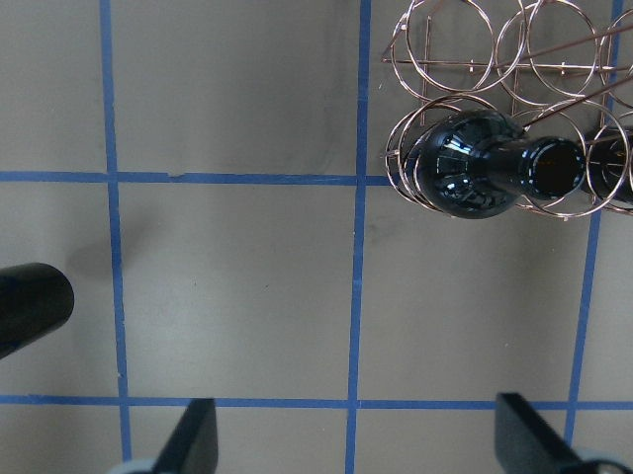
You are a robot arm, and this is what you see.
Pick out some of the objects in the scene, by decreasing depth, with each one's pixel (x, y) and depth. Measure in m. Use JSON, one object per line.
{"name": "dark glass bottle", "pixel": [607, 156], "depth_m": 0.388}
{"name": "black cylinder", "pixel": [37, 298], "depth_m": 0.349}
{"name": "dark glass bottle", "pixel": [472, 164], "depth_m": 0.263}

